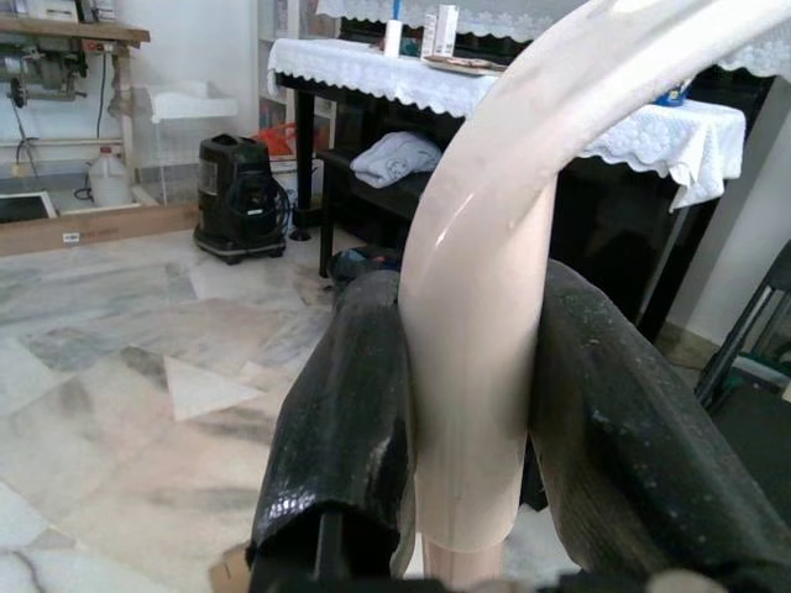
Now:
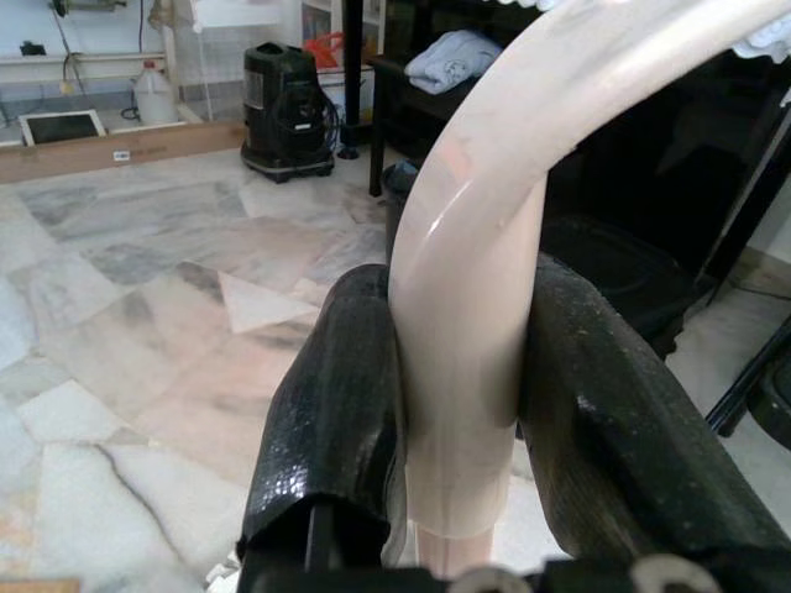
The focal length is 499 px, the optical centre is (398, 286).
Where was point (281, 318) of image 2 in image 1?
[226, 403]
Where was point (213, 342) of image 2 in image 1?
[154, 431]
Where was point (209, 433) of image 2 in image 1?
[143, 530]
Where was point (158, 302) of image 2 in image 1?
[99, 389]
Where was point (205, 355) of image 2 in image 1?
[145, 445]
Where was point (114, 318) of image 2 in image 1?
[49, 407]
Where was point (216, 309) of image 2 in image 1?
[160, 396]
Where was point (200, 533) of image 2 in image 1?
out of view
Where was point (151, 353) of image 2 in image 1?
[87, 445]
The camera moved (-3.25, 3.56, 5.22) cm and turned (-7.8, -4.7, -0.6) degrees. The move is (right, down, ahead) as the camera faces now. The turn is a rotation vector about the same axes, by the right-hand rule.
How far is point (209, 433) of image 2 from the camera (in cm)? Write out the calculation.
Same point in image 1: (143, 530)
Lens distortion: small
With the camera's turn undone = (143, 530) rotated by (7.8, 4.7, 0.6) degrees = (202, 441)
Shift in y = 441 - 433 = 8 px, too small to triangulate
Depth ≈ 91.1 cm
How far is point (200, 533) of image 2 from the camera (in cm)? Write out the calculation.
Same point in image 1: out of view, so can't triangulate
Depth ≈ 77.2 cm
